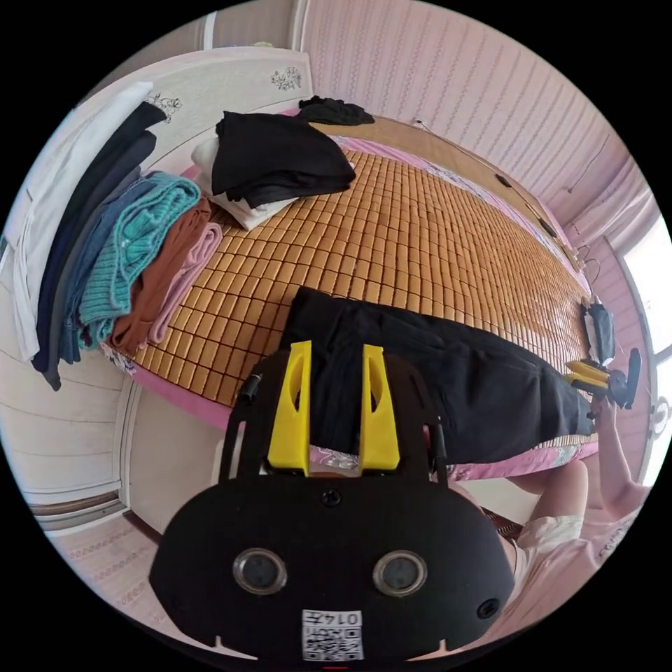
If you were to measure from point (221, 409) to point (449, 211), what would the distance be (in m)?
0.694

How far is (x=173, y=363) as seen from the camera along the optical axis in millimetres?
237

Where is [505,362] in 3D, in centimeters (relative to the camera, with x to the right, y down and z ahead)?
(30.5, 3.4, 27.9)

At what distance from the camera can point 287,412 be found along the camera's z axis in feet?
0.251

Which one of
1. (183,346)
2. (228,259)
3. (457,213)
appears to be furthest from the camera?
(457,213)

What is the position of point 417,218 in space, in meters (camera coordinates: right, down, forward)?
(0.188, -0.295, 0.387)

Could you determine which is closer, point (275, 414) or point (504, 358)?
point (275, 414)

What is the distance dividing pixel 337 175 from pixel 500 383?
454mm

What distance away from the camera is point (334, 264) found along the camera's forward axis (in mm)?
311

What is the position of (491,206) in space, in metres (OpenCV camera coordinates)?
(0.615, -0.547, 0.520)

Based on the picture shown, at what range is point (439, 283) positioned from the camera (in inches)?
13.00

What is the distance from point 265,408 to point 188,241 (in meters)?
0.314

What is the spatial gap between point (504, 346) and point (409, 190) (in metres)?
0.476

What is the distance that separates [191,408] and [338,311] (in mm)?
264

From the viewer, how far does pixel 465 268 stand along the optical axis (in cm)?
36.3

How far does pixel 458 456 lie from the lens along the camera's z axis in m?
0.230

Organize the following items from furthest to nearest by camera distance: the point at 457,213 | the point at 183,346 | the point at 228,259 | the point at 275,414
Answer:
the point at 457,213
the point at 228,259
the point at 183,346
the point at 275,414

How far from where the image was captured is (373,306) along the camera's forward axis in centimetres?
28.9

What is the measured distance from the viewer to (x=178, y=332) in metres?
0.251

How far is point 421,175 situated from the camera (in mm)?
491

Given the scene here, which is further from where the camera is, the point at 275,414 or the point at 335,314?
the point at 335,314

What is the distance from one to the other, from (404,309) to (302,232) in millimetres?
234

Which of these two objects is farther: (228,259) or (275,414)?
(228,259)
